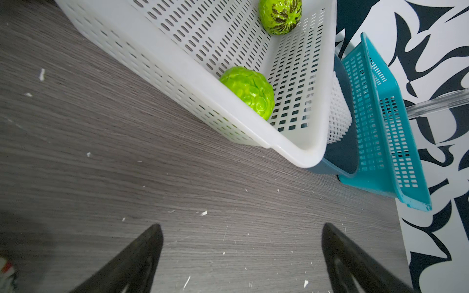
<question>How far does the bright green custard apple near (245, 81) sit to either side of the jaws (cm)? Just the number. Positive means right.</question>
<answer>0.7</answer>
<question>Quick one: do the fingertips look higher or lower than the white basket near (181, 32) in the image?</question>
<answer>lower</answer>
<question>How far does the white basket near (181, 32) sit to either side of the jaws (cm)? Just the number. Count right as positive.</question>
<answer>-7.2</answer>
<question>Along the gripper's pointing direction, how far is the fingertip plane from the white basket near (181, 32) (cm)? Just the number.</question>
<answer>18.3</answer>
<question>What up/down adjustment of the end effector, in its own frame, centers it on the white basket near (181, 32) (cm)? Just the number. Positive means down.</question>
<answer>-11.0</answer>
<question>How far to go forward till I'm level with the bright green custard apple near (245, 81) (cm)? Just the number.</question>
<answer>10.9</answer>
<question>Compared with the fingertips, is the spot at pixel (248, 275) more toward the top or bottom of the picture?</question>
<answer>bottom</answer>
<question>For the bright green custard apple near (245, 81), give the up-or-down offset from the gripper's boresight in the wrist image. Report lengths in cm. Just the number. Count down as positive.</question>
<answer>-6.4</answer>
